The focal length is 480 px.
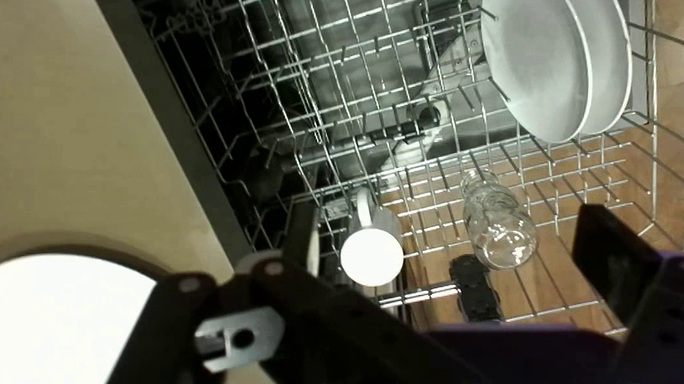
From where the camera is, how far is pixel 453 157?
65.5cm

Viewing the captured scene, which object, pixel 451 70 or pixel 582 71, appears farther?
pixel 451 70

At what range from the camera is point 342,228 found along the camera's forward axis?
2.361ft

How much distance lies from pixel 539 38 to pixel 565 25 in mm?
51

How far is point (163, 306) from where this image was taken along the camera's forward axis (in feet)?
0.334

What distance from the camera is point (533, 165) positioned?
66.9 centimetres

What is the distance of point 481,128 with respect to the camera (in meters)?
0.648

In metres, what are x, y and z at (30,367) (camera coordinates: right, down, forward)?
(-0.250, 0.141, 0.401)

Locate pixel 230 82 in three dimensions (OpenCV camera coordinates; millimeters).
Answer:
(-141, -141, 612)

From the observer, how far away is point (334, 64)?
0.605 meters

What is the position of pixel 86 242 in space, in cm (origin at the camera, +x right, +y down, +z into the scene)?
(-18.1, 3.6, 34.8)

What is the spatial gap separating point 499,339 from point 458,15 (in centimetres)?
53.8

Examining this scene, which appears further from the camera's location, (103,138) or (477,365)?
(103,138)

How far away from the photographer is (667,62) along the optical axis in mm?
1092

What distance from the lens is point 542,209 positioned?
2.340 feet

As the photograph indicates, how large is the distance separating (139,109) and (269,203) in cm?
37.7

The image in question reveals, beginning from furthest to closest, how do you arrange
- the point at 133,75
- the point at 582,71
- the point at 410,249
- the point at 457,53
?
the point at 410,249 > the point at 457,53 > the point at 582,71 > the point at 133,75

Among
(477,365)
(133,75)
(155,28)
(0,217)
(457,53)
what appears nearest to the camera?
(477,365)

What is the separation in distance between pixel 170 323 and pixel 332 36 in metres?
0.543

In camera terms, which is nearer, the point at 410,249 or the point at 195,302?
the point at 195,302

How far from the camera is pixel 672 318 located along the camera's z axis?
89 millimetres

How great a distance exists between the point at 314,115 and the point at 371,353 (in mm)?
573

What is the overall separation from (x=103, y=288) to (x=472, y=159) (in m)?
0.469
